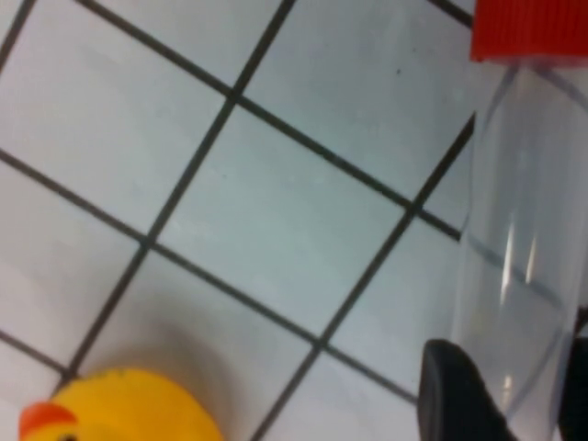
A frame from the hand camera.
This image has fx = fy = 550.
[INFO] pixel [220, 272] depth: 0.14m
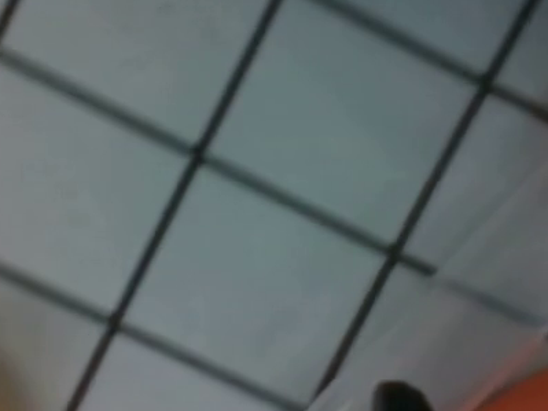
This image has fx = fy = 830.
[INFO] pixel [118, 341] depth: 0.19m
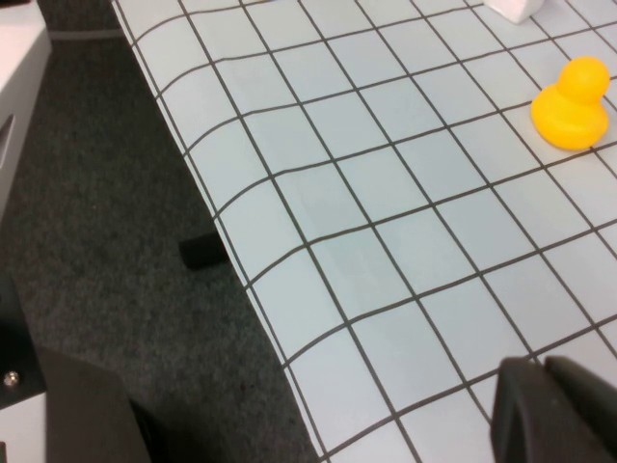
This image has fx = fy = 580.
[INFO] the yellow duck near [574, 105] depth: 0.34m
